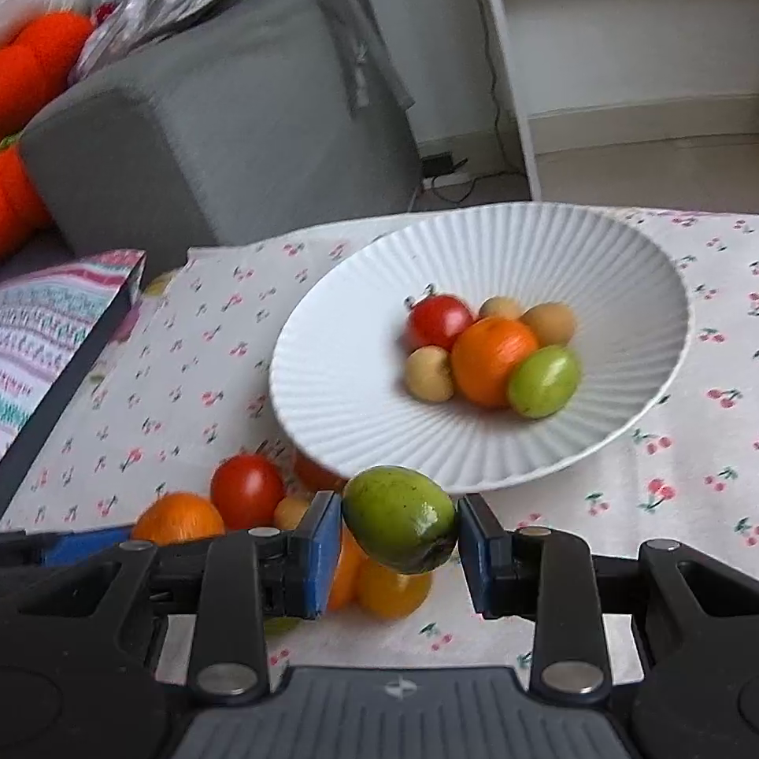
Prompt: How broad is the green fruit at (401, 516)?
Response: About 0.029 metres

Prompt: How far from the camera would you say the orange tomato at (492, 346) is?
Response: About 0.268 metres

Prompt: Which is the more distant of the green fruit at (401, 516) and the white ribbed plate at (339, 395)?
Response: The white ribbed plate

